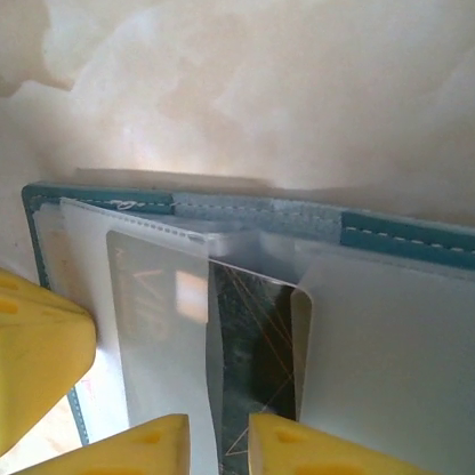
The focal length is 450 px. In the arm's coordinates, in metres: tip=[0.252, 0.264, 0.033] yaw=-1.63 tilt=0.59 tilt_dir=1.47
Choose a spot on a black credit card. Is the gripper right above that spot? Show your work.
Black credit card: pixel (251, 317)
Spot straight below the gripper: (256, 393)
Gap right in the image ≈ -0.003 m
Gap up in the image ≈ 0.020 m
Image right, in the arm's axes = (cos(yaw), sin(yaw)) = (cos(-1.63), sin(-1.63)) = (-0.059, -0.998)
Image up, in the arm's axes = (-sin(yaw), cos(yaw)) = (0.998, -0.059)
Move = gap right × image right + gap up × image up = -0.003 × (-0.059, -0.998) + 0.020 × (0.998, -0.059) = (0.020, 0.002) m
Goal = tip + move = (0.252, 0.264) + (0.020, 0.002) = (0.272, 0.266) m
Distance to move = √(0.020² + 0.002²) = 0.02010 m
Lined up (within 0.02 m)? 0.02010 ≥ 0.02, so no
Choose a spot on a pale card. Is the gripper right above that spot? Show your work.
Pale card: pixel (155, 313)
Spot straight below the gripper: (256, 393)
Gap right in the image ≈ -0.031 m
Gap up in the image ≈ 0.012 m
Image right, in the arm's axes = (cos(yaw), sin(yaw)) = (cos(-1.63), sin(-1.63)) = (-0.059, -0.998)
Image up, in the arm's axes = (-sin(yaw), cos(yaw)) = (0.998, -0.059)
Move = gap right × image right + gap up × image up = -0.031 × (-0.059, -0.998) + 0.012 × (0.998, -0.059) = (0.014, 0.030) m
Goal = tip + move = (0.252, 0.264) + (0.014, 0.030) = (0.266, 0.294) m
Distance to move = √(0.014² + 0.030²) = 0.033 m
Lined up (within 0.02 m)? 0.033 ≥ 0.02, so no
